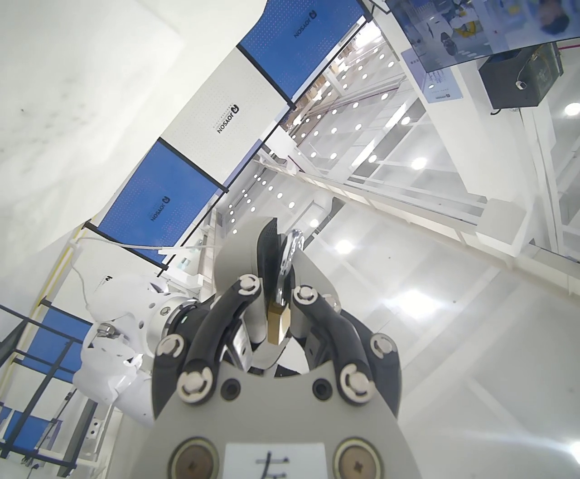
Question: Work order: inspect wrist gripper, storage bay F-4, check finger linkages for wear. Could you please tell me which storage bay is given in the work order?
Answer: The work order gives storage bay F-4.

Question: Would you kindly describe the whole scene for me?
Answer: The photo looks past a grey and black robotic gripper in a bright indoor space, tilted so that the ceiling and its many lights fill much of the view. Blue and white panels run diagonally along the left, with white robotic equipment below them. A screen and a dark box-shaped object are at the upper right.

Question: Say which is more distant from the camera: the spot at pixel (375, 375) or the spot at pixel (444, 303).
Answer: The spot at pixel (444, 303).

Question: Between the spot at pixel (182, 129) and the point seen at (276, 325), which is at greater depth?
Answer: The spot at pixel (182, 129).

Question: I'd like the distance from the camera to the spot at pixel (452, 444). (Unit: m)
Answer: 3.0 m.

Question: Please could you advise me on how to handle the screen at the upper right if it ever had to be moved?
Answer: Hold it firmly by its edges and avoid pressing on the display surface.

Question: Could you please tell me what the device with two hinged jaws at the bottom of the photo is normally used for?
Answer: Gripping and holding objects.

